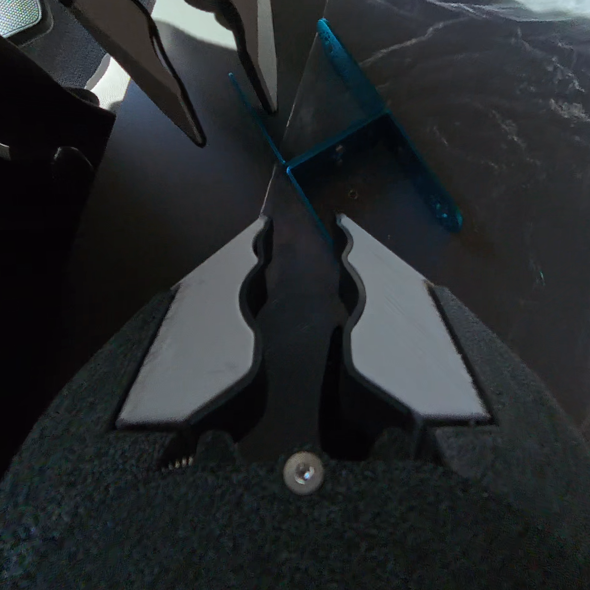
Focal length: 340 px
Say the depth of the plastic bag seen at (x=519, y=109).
16.2 centimetres or so.
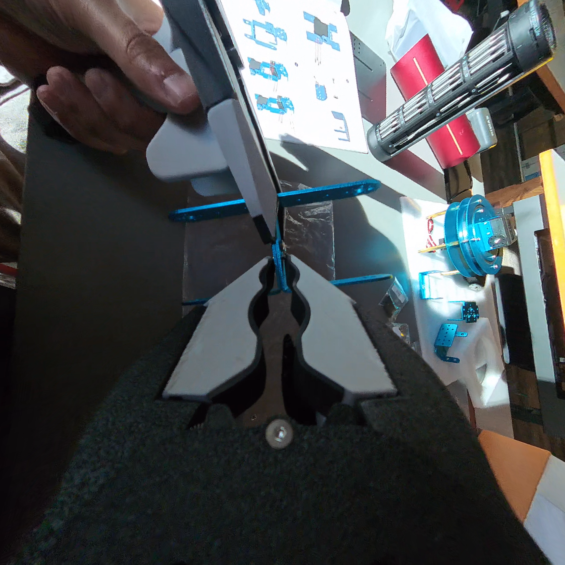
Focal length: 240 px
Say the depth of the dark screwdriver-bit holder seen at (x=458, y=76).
25.8 centimetres or so.
